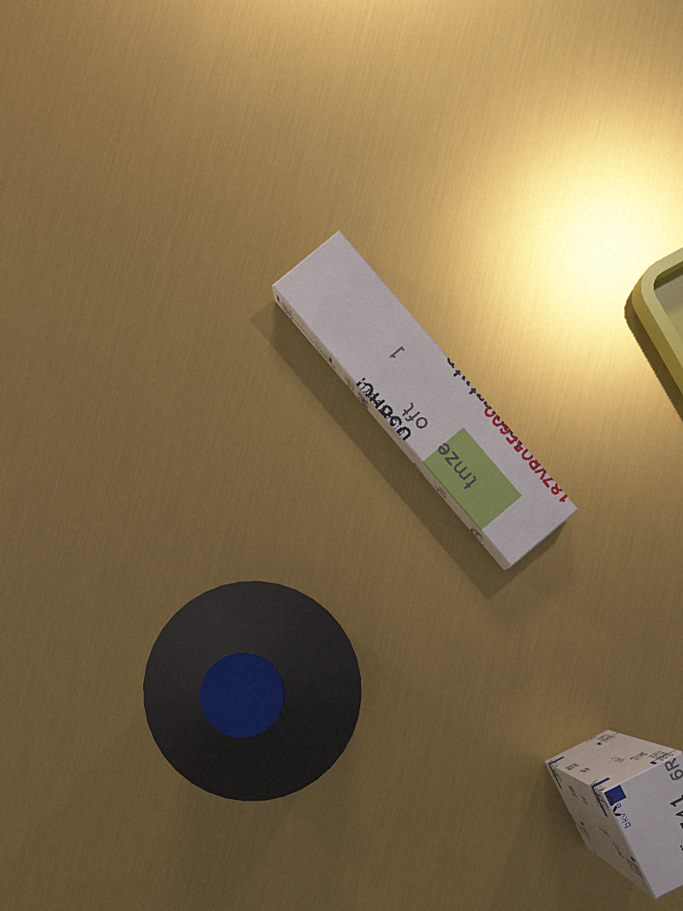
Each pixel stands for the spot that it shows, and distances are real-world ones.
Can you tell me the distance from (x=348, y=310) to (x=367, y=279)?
20mm

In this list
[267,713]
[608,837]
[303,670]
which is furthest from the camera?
[608,837]

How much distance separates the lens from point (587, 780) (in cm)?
77.2

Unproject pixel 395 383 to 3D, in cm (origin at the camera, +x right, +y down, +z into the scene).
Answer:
(2.8, -3.7, 90.2)

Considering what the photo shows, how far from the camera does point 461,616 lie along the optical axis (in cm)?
92.8

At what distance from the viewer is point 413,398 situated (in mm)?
901

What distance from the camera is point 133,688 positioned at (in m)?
0.923

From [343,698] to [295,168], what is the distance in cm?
37.7

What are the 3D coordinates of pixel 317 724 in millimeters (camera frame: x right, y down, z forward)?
(-9, 104, 664)

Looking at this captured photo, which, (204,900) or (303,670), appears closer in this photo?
(303,670)

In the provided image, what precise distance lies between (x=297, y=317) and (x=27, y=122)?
0.194 metres

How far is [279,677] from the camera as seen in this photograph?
2.020 feet

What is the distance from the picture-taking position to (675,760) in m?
0.723

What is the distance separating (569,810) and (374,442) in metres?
0.221

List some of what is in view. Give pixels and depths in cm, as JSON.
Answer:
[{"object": "box", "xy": [627, 806], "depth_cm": 72.0}]

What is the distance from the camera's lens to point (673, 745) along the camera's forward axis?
0.921 metres

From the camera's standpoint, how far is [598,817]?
779mm

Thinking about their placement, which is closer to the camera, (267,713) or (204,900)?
(267,713)
